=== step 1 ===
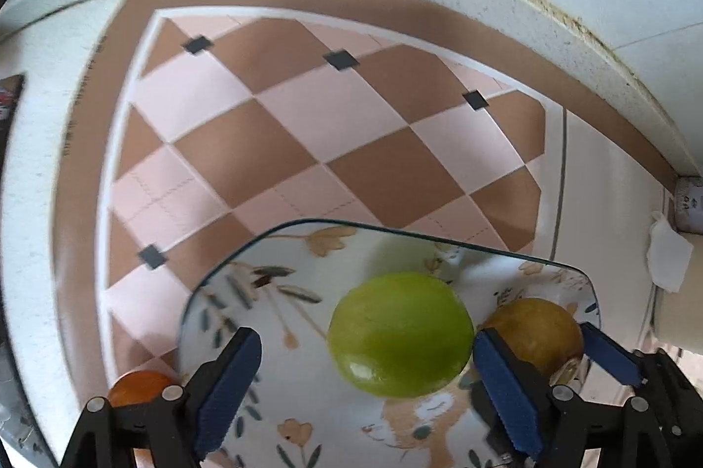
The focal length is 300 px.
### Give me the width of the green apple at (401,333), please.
0.061 meters

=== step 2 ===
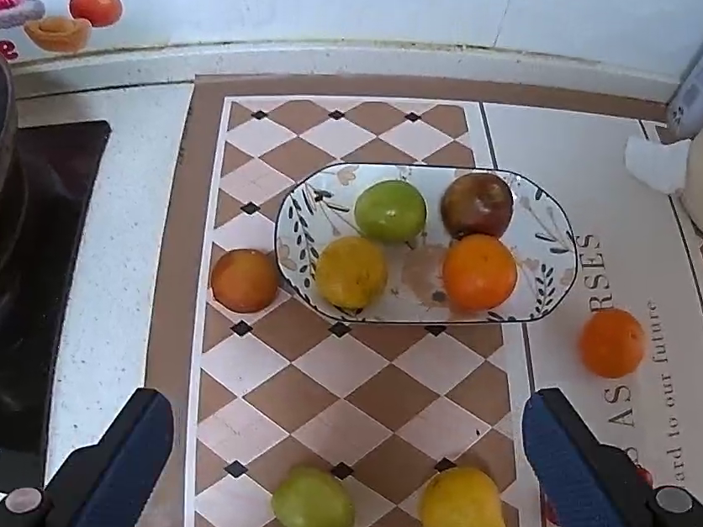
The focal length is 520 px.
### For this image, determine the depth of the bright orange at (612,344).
0.394 meters

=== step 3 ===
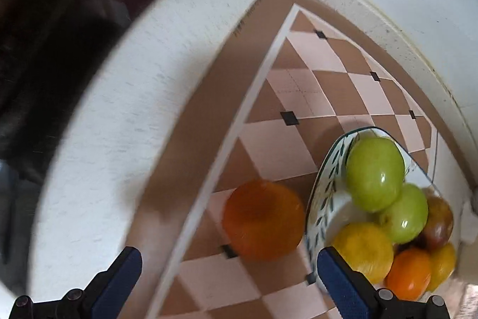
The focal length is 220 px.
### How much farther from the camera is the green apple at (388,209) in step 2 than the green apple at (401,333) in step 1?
0.314 meters

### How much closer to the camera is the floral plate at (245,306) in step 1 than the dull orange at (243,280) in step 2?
0.268 meters

